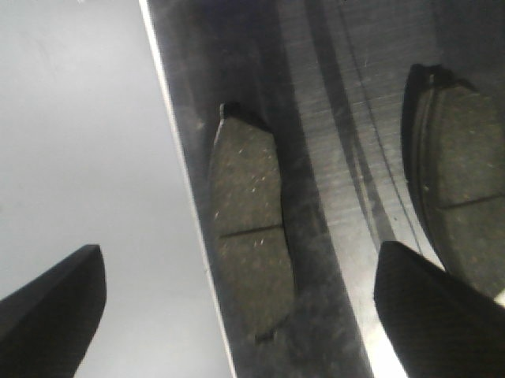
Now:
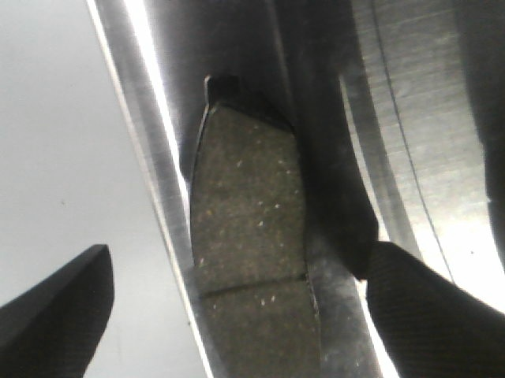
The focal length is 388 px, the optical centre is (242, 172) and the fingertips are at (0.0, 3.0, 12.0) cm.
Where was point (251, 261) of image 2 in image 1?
[247, 215]
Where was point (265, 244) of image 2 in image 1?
[256, 203]
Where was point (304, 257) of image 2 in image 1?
[281, 214]
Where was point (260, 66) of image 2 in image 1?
[254, 97]
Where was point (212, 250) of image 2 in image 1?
[223, 207]
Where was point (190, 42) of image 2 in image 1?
[212, 84]
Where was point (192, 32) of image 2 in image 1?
[213, 79]
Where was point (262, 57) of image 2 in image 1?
[255, 92]
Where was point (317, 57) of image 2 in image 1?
[288, 92]
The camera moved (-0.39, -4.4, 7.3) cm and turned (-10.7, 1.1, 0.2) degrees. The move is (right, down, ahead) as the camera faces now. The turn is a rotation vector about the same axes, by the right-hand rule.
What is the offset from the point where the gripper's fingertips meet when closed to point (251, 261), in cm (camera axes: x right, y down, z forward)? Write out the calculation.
In image 1: (247, 215)
Lens distortion: small
With the camera's turn undone = (247, 215) rotated by (10.7, -1.1, -0.2) degrees = (240, 142)
Disparity in y = 142 - 261 = -119 px
Pixels from centre = 142 - 172 = -30 px
Depth = (focal length * move down - pixels from centre * move ahead) / disparity = (388 * (-4.4) - (-30) * 7.3) / (-119) = (-1707.2 - (-219)) / (-119) = -1488.2 / (-119) = 12.5 cm
Right of the camera = (x - centre x) * depth / focal length = (251 - 242) * 12.5 / 388 = 0.3 cm
Down from the camera = (y - centre y) * depth / focal length = (261 - 172) * 12.5 / 388 = 2.9 cm
From the fingertips = (right, down, depth) - fingertips = (0.3, 2.9, 12.5) - (0.0, 3.0, 12.0) = (0.3, -0.1, 0.5) cm
If I closed now, would that point be between the fingertips? yes
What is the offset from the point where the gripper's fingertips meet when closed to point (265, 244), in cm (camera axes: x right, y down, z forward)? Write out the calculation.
In image 1: (256, 203)
Lens distortion: small
With the camera's turn undone = (256, 203) rotated by (10.7, -1.1, -0.2) degrees = (249, 130)
Disparity in y = 130 - 244 = -114 px
Pixels from centre = 130 - 172 = -42 px
Depth = (focal length * move down - pixels from centre * move ahead) / disparity = (388 * (-4.4) - (-42) * 7.3) / (-114) = (-1707.2 - (-306.6)) / (-114) = -1400.6 / (-114) = 12.3 cm
Right of the camera = (x - centre x) * depth / focal length = (265 - 242) * 12.3 / 388 = 0.7 cm
Down from the camera = (y - centre y) * depth / focal length = (244 - 172) * 12.3 / 388 = 2.3 cm
From the fingertips = (right, down, depth) - fingertips = (0.7, 2.3, 12.3) - (0.0, 3.0, 12.0) = (0.7, -0.7, 0.3) cm
If I closed now, would that point be between the fingertips? yes
